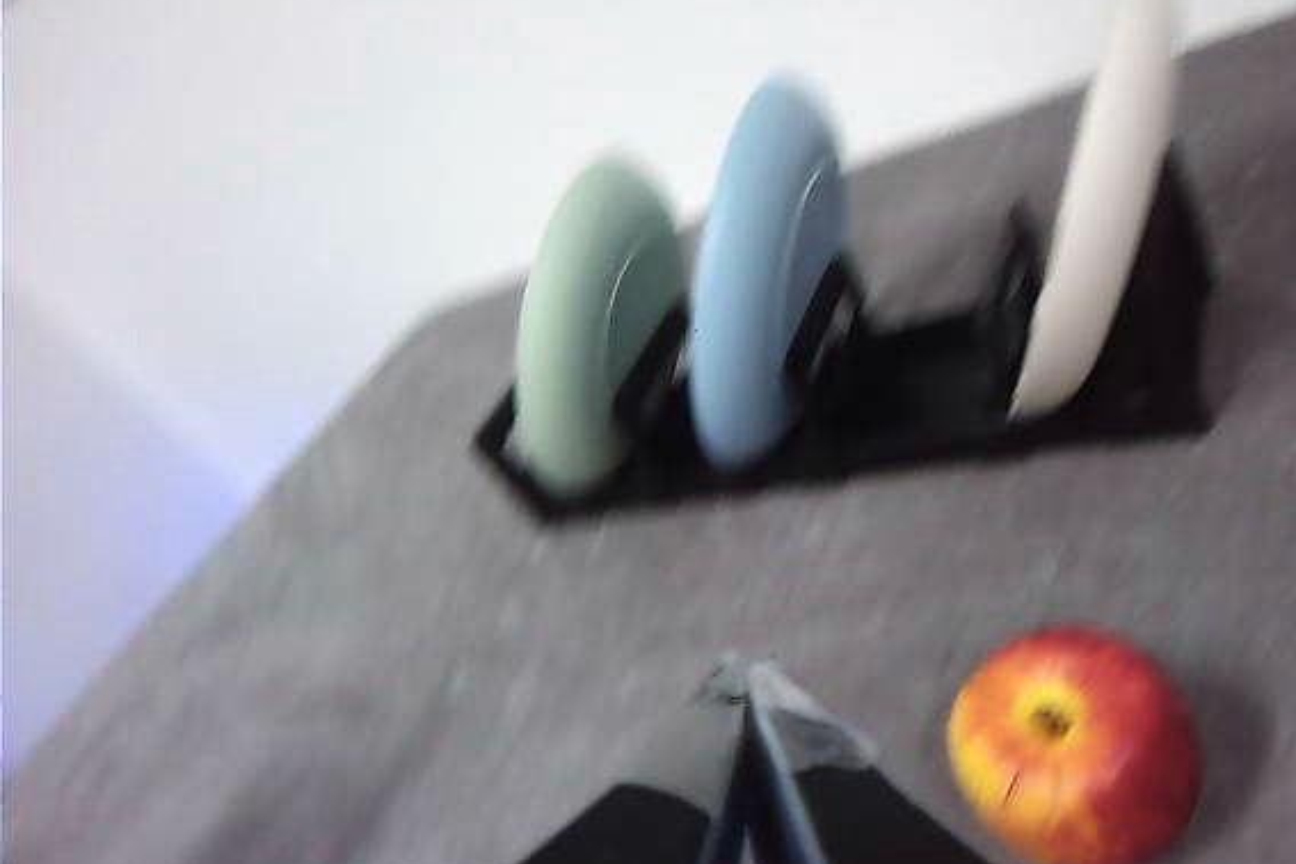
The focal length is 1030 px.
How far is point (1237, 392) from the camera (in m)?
0.45
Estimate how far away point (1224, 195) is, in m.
0.55
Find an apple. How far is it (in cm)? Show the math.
Position in the image: (1075, 746)
Edge pixels: (996, 835), (1162, 669)
Size in pixels = √((1162 - 996)² + (835 - 669)²) = 235 px
True size ≈ 6.9 cm
Depth = focal length × true size / size in pixels = 1030 × 6.9 / 235 = 30.2 cm
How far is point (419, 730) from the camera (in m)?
0.57
